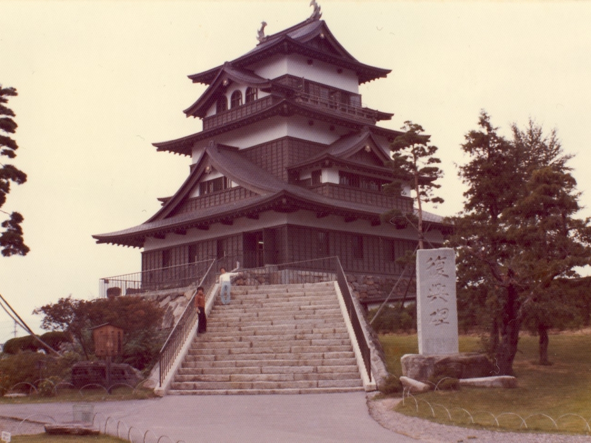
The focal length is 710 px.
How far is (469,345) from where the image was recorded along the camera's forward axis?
22.4 m

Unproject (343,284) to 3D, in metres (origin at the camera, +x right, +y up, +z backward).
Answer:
(1.60, -2.10, -23.54)

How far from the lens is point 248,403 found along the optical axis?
16.1 meters

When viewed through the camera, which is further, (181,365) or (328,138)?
(328,138)

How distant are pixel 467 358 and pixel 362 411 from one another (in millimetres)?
3419

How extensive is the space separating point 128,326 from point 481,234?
38.8ft

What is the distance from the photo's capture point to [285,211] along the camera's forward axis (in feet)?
107

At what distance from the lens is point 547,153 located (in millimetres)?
35424

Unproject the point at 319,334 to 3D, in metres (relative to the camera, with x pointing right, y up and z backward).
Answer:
(0.72, -3.34, -21.09)

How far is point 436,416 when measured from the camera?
13.1m

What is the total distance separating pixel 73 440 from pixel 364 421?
524cm

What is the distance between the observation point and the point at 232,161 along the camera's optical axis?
37575 millimetres

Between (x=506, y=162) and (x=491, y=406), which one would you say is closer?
(x=491, y=406)

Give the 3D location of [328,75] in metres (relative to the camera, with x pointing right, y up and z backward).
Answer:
(1.99, 8.78, -42.68)

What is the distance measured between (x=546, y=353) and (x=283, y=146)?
20.4m

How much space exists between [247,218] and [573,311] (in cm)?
1819

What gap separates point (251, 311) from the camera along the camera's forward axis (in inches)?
944

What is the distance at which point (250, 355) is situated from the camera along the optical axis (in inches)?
800

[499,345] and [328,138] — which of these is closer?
[499,345]

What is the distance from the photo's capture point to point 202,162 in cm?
3752

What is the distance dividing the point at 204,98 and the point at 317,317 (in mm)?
22706

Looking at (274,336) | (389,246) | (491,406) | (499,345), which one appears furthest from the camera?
(389,246)

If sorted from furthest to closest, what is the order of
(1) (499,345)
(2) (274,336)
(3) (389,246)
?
(3) (389,246), (2) (274,336), (1) (499,345)
